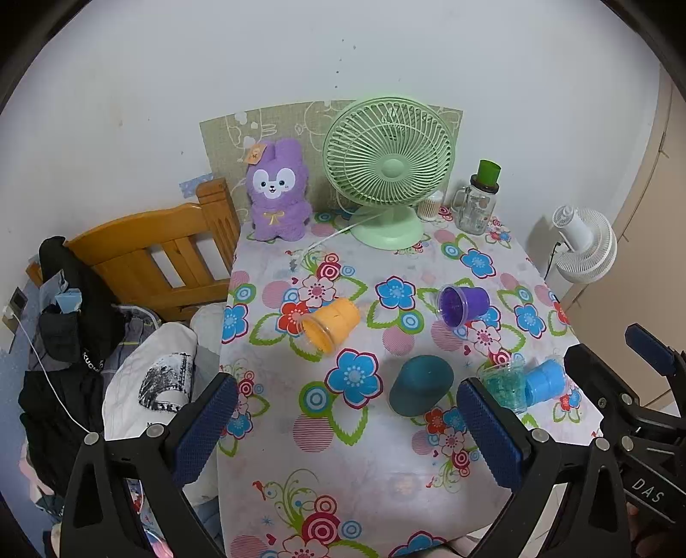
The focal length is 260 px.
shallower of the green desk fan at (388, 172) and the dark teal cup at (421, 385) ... The dark teal cup
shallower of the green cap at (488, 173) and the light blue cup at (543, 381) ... The light blue cup
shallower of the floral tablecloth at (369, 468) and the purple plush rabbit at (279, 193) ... The floral tablecloth
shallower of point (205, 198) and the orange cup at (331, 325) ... The orange cup at (331, 325)
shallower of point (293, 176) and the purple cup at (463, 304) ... The purple cup at (463, 304)
